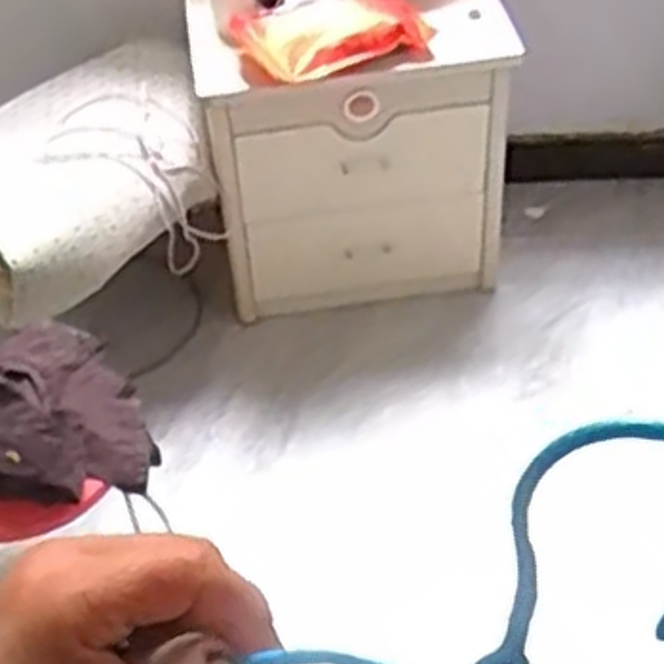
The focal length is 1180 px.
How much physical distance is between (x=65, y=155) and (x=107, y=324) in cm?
33.5

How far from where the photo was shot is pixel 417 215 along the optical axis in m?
1.833

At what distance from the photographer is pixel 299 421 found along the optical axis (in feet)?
6.090

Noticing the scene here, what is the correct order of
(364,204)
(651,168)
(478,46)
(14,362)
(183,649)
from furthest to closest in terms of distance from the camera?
(651,168) → (364,204) → (478,46) → (14,362) → (183,649)

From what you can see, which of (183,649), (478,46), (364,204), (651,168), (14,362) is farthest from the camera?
(651,168)

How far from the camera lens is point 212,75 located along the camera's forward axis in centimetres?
164.4

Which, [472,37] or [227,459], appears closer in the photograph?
[472,37]

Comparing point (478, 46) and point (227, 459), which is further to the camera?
point (227, 459)

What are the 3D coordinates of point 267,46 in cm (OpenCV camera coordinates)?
(-8.9, -38.5, 162.2)

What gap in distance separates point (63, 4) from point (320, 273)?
31.84 inches

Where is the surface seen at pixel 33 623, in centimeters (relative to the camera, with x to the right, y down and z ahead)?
(-8.2, 8.0, 31.7)

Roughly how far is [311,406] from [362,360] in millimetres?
114

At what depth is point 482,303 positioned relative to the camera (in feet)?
6.410

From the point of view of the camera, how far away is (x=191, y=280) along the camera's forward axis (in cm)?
195.6

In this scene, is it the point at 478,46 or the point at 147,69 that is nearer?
the point at 478,46

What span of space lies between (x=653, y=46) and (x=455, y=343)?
59.3 cm

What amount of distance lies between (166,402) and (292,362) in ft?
0.699

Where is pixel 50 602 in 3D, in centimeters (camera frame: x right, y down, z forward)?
(-7.8, 7.5, 31.9)

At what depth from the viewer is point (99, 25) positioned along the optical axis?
7.529 feet

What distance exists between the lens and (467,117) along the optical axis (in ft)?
5.609

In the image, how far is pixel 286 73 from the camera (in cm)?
160.1

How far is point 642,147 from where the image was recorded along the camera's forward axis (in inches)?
77.67

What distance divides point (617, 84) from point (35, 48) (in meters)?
1.117
